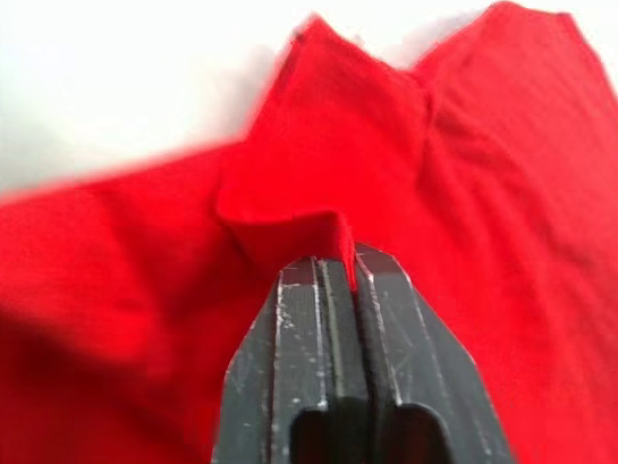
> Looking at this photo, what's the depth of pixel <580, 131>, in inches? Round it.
9 inches
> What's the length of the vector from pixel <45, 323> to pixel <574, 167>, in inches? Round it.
9 inches
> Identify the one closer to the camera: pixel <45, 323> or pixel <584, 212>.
pixel <45, 323>
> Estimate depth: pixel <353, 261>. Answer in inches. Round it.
3 inches
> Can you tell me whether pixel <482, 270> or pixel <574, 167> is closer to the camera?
pixel <482, 270>
